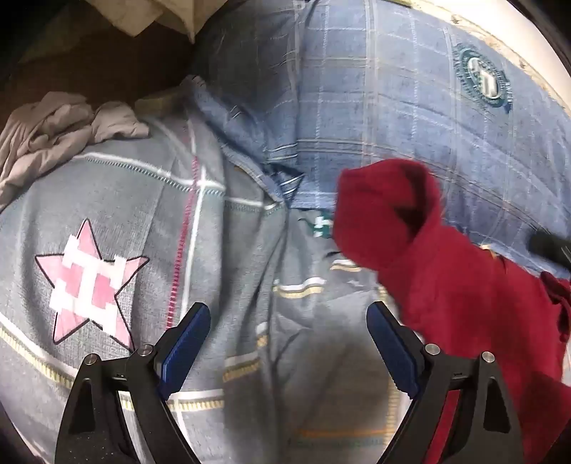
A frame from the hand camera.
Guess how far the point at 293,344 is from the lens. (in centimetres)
Approx. 21.4 centimetres.
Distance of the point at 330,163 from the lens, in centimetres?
Approx. 36.6 centimetres.
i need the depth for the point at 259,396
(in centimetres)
Approx. 17.4 centimetres.
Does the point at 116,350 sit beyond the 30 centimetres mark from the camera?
No.
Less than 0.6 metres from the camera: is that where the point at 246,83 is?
Yes.
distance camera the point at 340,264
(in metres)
Approx. 0.278 metres.
